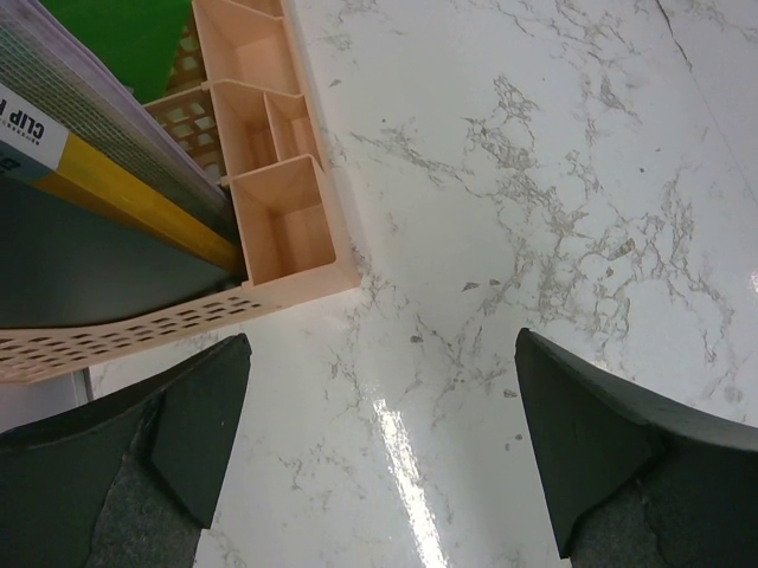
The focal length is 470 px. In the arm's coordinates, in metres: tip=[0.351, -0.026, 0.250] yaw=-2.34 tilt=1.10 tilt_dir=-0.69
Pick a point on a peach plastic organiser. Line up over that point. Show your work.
Peach plastic organiser: pixel (275, 165)
Going straight down, the gripper lands at: (427, 369)
Offset right in the image ≈ -0.099 m
Offset up in the image ≈ 0.140 m
Image right, in the arm's axes = (cos(yaw), sin(yaw)) = (cos(-2.34), sin(-2.34)) = (-0.696, -0.718)
Image up, in the arm's axes = (-sin(yaw), cos(yaw)) = (0.718, -0.696)
Move = offset right * image right + offset up * image up = -0.099 * (-0.696, -0.718) + 0.140 * (0.718, -0.696) = (0.169, -0.026) m
New position = tip + move = (0.351, -0.026) + (0.169, -0.026) = (0.520, -0.052) m
Distance to move = sqrt(0.169^2 + (-0.026)^2) = 0.171 m
Lined up already (within 0.02 m)? 0.171 >= 0.02, so no
